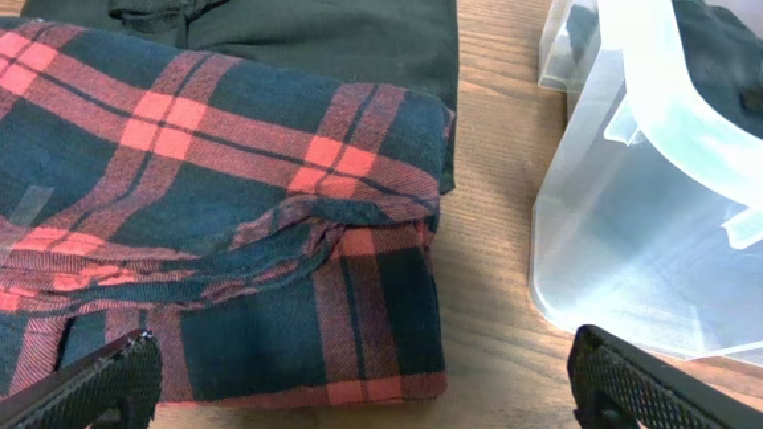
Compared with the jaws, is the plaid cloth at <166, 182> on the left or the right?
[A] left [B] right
A
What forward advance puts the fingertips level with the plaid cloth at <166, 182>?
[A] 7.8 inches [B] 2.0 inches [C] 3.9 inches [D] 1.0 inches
C
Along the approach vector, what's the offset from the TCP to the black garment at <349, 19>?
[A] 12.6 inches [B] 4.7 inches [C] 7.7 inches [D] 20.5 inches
C
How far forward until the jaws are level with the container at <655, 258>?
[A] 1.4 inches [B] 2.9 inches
A
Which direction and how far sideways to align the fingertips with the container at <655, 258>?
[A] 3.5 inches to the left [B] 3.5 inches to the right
B
